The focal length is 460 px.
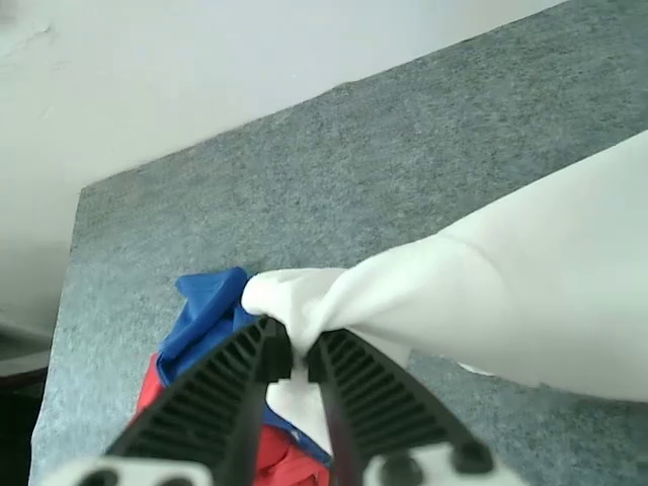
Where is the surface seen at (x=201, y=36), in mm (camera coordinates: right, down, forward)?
(-116, -199, 440)

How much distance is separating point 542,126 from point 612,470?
262 mm

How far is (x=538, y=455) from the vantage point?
0.302m

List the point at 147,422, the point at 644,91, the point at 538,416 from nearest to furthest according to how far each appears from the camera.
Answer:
the point at 147,422, the point at 538,416, the point at 644,91

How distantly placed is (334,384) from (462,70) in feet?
1.367

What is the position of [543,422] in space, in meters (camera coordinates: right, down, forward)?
(0.148, 0.119, 0.307)

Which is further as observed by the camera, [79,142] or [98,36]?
[79,142]

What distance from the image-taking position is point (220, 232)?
488 mm

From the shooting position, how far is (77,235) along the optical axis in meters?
0.585

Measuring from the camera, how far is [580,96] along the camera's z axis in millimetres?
383

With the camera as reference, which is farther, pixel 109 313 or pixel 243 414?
pixel 109 313

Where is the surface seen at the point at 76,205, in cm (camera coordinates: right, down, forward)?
(-35.5, -5.7, 66.1)

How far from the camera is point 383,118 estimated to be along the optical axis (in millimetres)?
458

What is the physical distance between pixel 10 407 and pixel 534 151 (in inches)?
49.79

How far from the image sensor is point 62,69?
463 mm

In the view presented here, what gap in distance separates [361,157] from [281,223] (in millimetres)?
103

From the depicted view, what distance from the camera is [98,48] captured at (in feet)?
1.459

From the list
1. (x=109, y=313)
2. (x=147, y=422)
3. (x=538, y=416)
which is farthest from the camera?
(x=109, y=313)

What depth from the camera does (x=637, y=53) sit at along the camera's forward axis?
1.238ft

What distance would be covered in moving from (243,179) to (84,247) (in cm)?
23.1

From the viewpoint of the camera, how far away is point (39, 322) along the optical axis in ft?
3.467

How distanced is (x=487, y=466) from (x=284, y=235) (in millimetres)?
386
